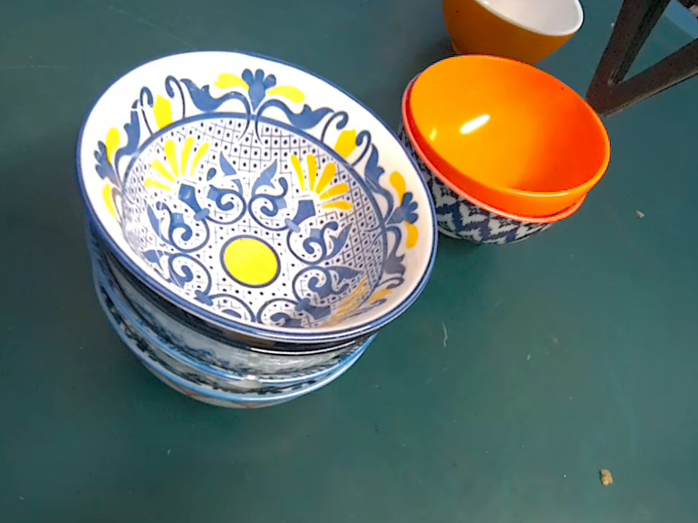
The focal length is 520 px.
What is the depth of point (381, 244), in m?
0.20
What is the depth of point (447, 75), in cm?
30.1
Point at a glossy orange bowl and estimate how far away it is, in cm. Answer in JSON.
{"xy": [505, 131], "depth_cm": 31.8}
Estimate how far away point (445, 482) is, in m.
0.24
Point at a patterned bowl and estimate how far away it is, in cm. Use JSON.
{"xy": [255, 195], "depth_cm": 21.9}
